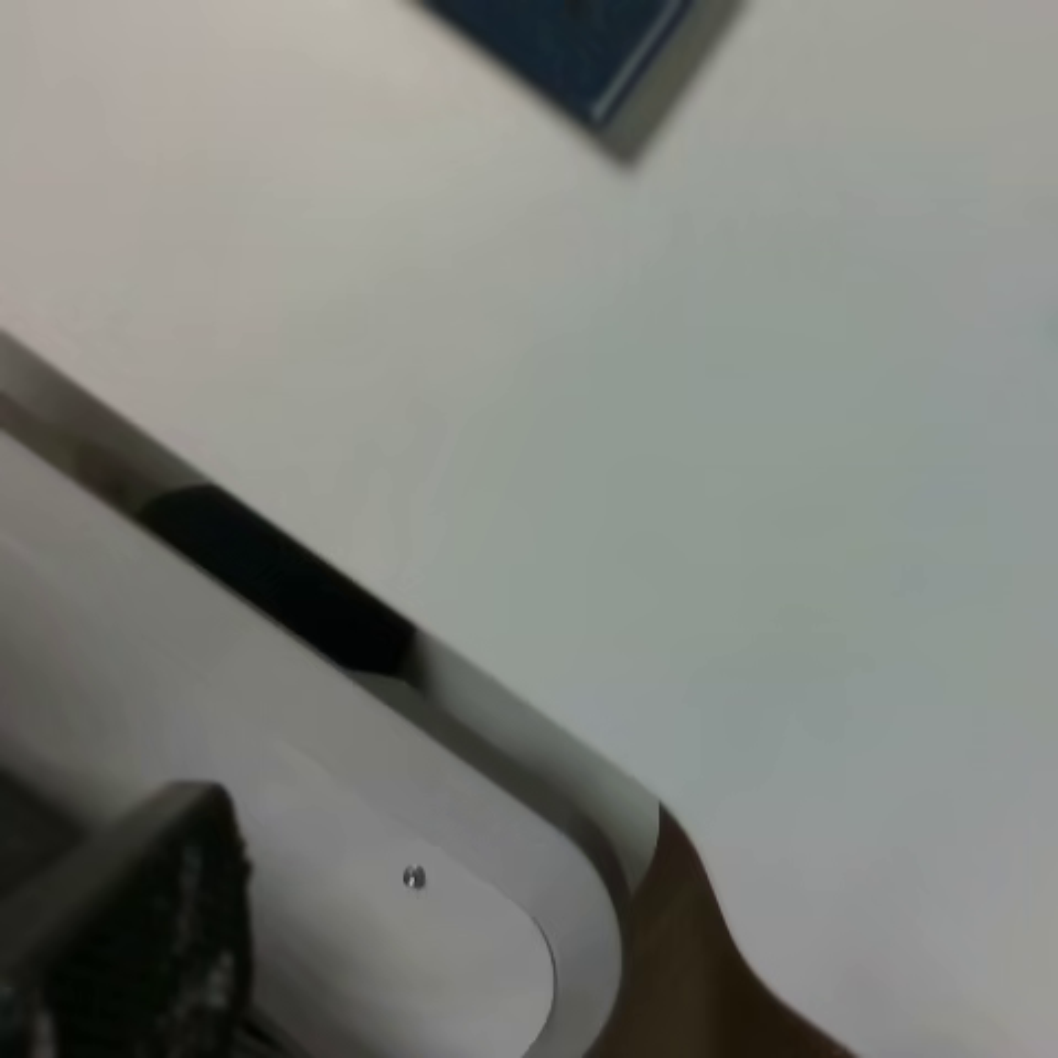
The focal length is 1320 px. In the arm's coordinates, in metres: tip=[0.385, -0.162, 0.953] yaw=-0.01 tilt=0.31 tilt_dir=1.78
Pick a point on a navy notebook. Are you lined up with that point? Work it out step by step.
Navy notebook: at (585, 49)
Spot straight below the gripper: (777, 583)
Offset right in the picture ≈ -0.046 m
Offset up in the picture ≈ 0.130 m
Picture right, in the arm's axes = (cos(yaw), sin(yaw)) = (cos(-0.01), sin(-0.01)) = (1.000, -0.010)
Picture up, in the arm's axes = (-sin(yaw), cos(yaw)) = (0.010, 1.000)
Move = offset right · picture right + offset up · picture up = -0.046 · (1.000, -0.010) + 0.130 · (0.010, 1.000) = (-0.045, 0.130) m
New position = tip + move = (0.385, -0.162) + (-0.045, 0.130) = (0.340, -0.032) m
Distance to move = √((-0.045)² + 0.130²) = 0.138 m
Lined up (within 0.02 m)? 0.138 ≥ 0.02, so no
